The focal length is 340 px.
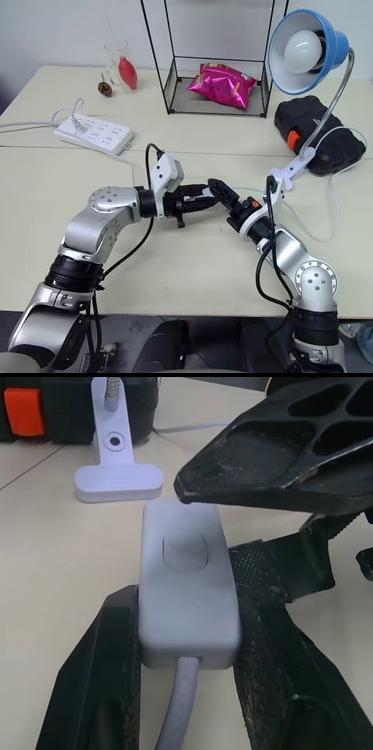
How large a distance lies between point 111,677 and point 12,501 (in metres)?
0.241

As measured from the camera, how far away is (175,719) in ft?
0.251

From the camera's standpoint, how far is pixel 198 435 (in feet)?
1.247

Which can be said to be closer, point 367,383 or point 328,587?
point 367,383

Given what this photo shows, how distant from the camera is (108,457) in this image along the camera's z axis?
0.942ft

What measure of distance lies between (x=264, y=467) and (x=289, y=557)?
68 mm

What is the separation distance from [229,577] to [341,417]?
0.135 feet

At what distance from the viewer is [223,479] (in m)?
0.076

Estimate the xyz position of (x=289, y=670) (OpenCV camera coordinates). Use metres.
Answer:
(0.019, 0.020, 0.063)

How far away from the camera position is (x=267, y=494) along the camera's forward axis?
0.235 feet

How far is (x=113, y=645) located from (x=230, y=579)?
0.033 meters

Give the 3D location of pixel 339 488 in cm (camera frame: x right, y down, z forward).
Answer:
(2.9, -1.4, 6.6)

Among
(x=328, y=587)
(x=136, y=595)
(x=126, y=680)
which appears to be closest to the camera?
(x=126, y=680)

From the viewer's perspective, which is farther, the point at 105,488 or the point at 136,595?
the point at 105,488

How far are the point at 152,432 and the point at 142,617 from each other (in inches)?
13.29

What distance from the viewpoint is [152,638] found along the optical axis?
74 millimetres

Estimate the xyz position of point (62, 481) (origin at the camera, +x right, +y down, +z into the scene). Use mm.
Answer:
(-108, -72, 287)

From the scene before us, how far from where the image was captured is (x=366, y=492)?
0.065 meters

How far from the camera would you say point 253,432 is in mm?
75

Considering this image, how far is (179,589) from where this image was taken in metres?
0.081

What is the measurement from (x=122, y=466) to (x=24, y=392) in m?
0.110

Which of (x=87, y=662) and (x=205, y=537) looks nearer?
(x=87, y=662)

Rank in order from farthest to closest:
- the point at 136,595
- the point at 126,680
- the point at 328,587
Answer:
1. the point at 328,587
2. the point at 136,595
3. the point at 126,680
